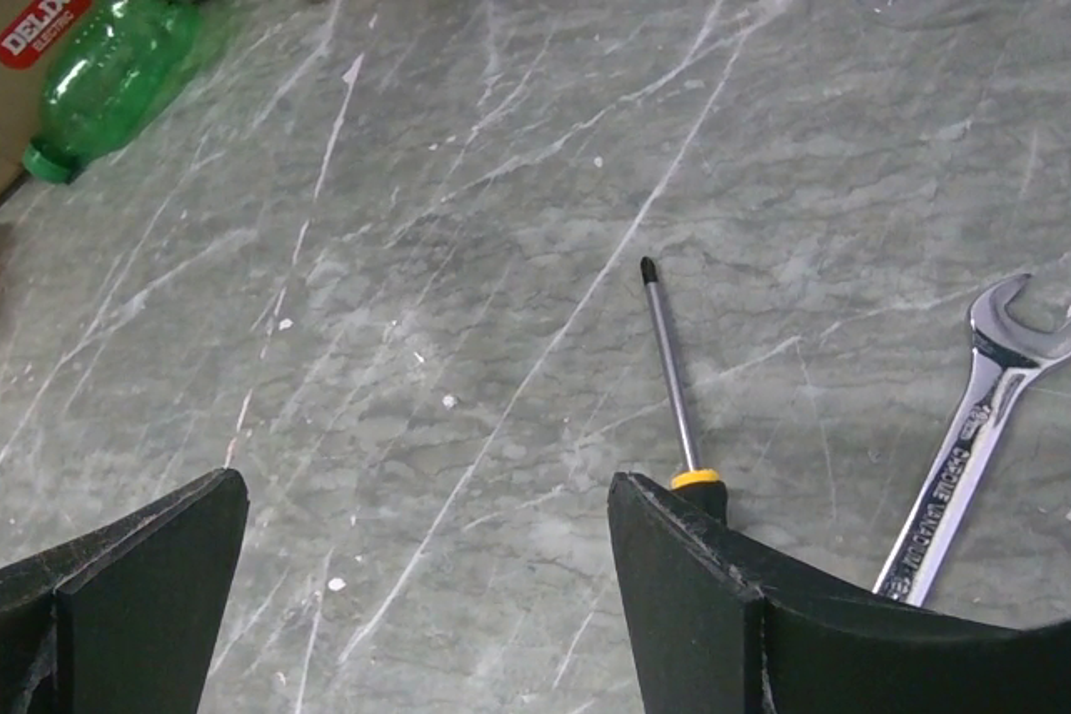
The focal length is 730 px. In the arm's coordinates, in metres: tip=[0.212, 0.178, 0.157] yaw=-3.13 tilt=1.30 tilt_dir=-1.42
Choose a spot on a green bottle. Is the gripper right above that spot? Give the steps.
Green bottle: at (144, 42)
Going straight down, the gripper lands at: (613, 583)
Error right in the picture ≈ -0.263 m
Error up in the picture ≈ 0.349 m
Picture right, in the arm's axes = (cos(yaw), sin(yaw)) = (cos(-3.13), sin(-3.13)) = (-1.000, -0.012)
Picture up, in the arm's axes = (-sin(yaw), cos(yaw)) = (0.012, -1.000)
Move = error right × picture right + error up × picture up = -0.263 × (-1.000, -0.012) + 0.349 × (0.012, -1.000) = (0.267, -0.346) m
Target = tip + move = (0.212, 0.178) + (0.267, -0.346) = (0.479, -0.168) m
Length of the move = √(0.267² + (-0.346)²) = 0.437 m
Lined up (within 0.02 m)? 0.437 ≥ 0.02, so no
